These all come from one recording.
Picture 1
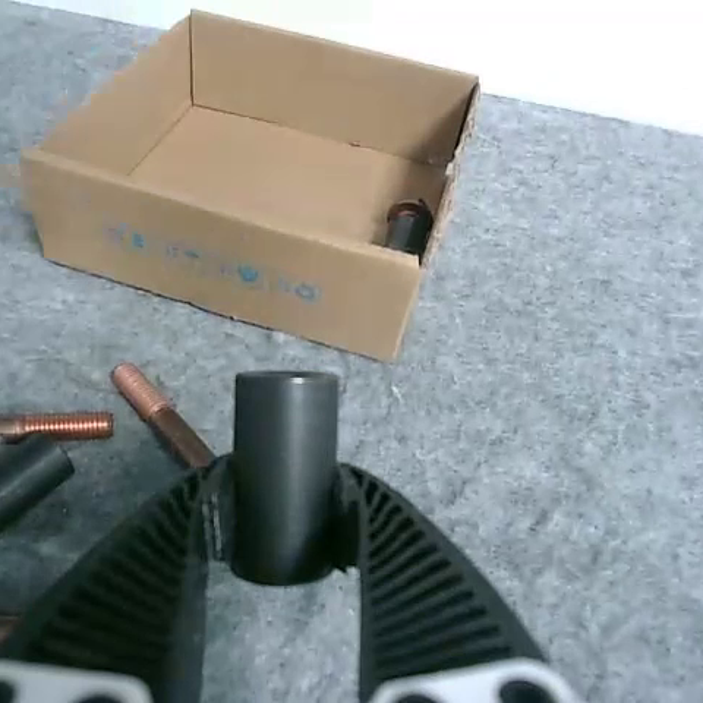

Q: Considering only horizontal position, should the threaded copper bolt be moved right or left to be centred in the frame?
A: Right.
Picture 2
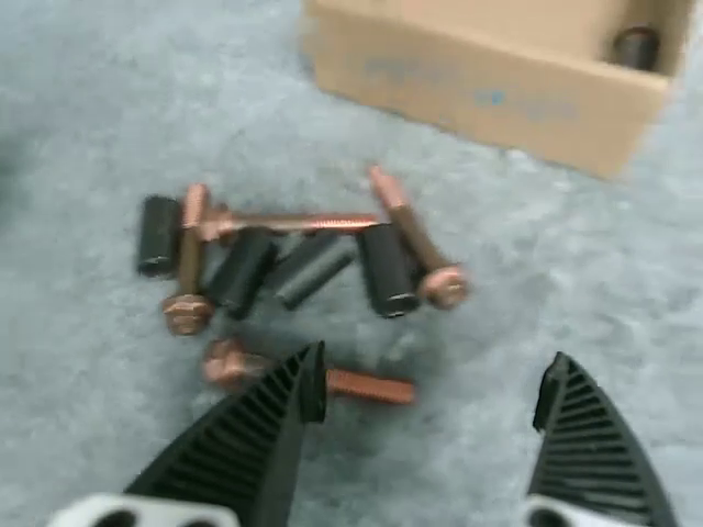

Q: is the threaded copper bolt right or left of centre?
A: Left.
